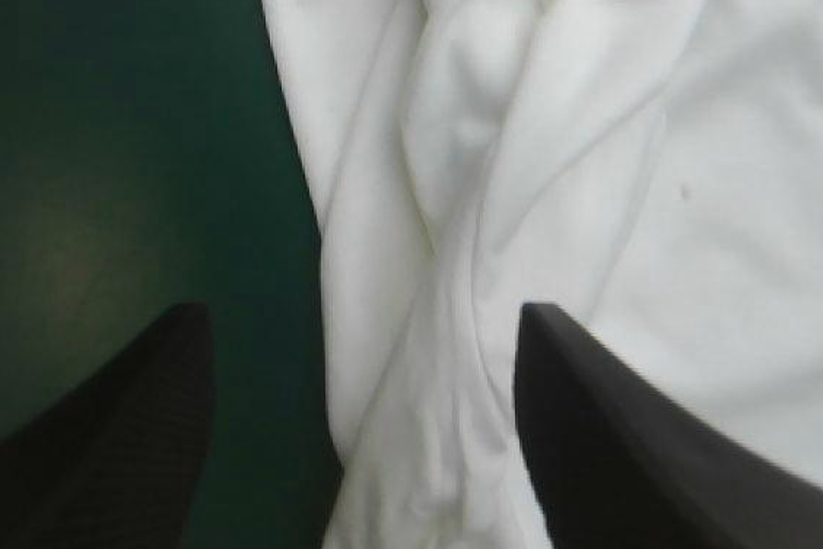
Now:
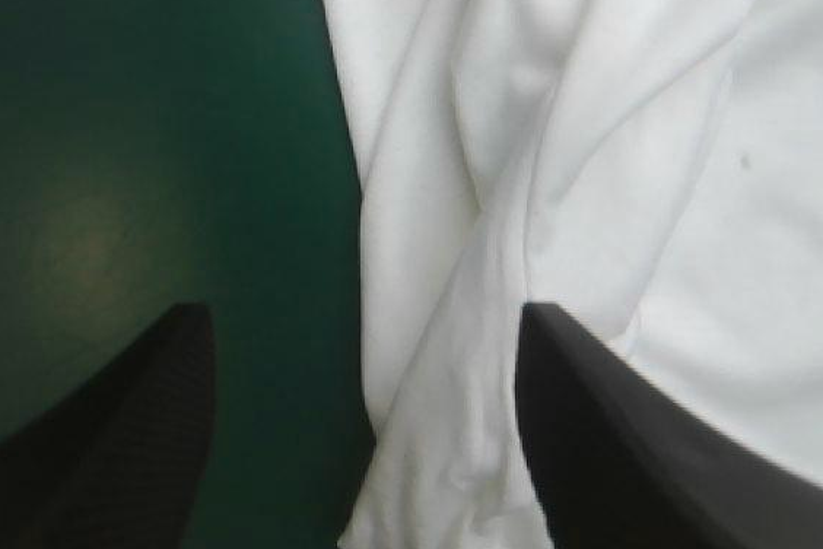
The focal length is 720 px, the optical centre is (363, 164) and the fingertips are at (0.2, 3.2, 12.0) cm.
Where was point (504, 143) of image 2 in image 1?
[452, 192]
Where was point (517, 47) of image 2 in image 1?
[460, 104]
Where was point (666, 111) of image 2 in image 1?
[602, 159]
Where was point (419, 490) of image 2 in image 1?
[384, 519]
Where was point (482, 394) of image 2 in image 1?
[437, 430]
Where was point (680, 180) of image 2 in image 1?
[620, 219]
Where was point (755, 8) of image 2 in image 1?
[685, 56]
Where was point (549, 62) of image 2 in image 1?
[491, 117]
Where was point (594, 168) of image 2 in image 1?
[534, 220]
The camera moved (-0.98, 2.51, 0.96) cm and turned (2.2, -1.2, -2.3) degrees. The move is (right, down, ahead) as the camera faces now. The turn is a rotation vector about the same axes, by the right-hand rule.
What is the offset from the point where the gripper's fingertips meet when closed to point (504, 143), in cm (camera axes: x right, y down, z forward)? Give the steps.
Match in image 1: (452, 192)
Lens distortion: small
Corrected for the turn = (452, 192) rotated by (-2.2, 1.2, 2.3) degrees = (466, 224)
Disparity in y = 224 - 143 = 81 px
Pixels from centre = 224 - 164 = 60 px
Depth = (focal length * move down - pixels from centre * move ahead) / disparity = (720 * 2.51 - 60 * 0.96) / 81 = (1807.2 - 57.6) / 81 = 1749.6 / 81 = 21.6 cm
Right of the camera = (x - centre x) * depth / focal length = (504 - 363) * 21.6 / 720 = 4.2 cm
Down from the camera = (y - centre y) * depth / focal length = (143 - 164) * 21.6 / 720 = -0.6 cm
Offset = (right, down, depth) - fingertips = (4.2, -0.6, 21.6) - (0.2, 3.2, 12.0) = (4.0, -3.8, 9.6) cm
Would closing now pinch that exact spot? no
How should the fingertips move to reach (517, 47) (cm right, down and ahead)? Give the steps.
Match in image 1: (460, 104)
Lens distortion: small
Corrected for the turn = (460, 104) rotated by (-2.2, 1.2, 2.3) degrees = (477, 136)
Disparity in y = 136 - 47 = 89 px
Pixels from centre = 136 - 164 = -28 px
Depth = (focal length * move down - pixels from centre * move ahead) / disparity = (720 * 2.51 - (-28) * 0.96) / 89 = (1807.2 - (-26.88)) / 89 = 1834.08 / 89 = 20.6 cm
Right of the camera = (x - centre x) * depth / focal length = (517 - 363) * 20.6 / 720 = 4.4 cm
Down from the camera = (y - centre y) * depth / focal length = (47 - 164) * 20.6 / 720 = -3.3 cm
Offset = (right, down, depth) - fingertips = (4.4, -3.3, 20.6) - (0.2, 3.2, 12.0) = (4.2, -6.5, 8.6) cm
Would closing now pinch that exact spot? no
